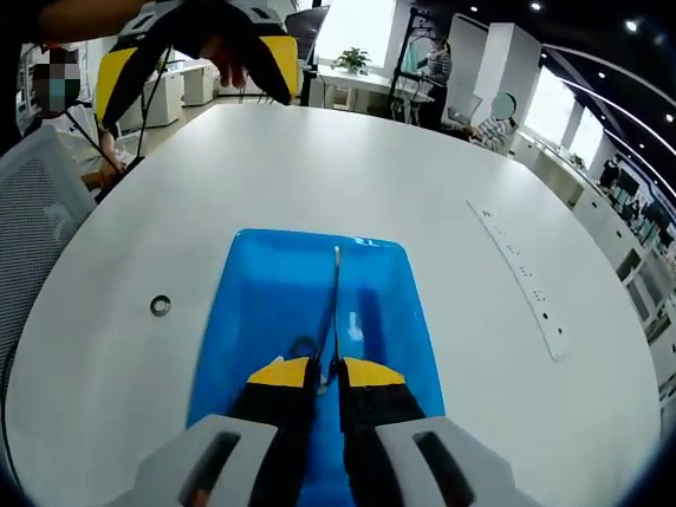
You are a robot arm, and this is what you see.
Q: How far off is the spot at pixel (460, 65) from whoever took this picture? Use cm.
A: 280.3 cm, roughly.
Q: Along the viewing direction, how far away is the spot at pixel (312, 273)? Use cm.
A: Estimated at 19.4 cm.
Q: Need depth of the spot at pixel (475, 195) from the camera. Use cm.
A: That's 40.8 cm.
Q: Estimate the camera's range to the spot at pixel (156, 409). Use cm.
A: The spot at pixel (156, 409) sits about 10.8 cm away.
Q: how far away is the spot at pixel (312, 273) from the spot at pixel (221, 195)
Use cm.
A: Approximately 17.0 cm.
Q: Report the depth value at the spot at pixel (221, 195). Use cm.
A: Close to 27.5 cm.
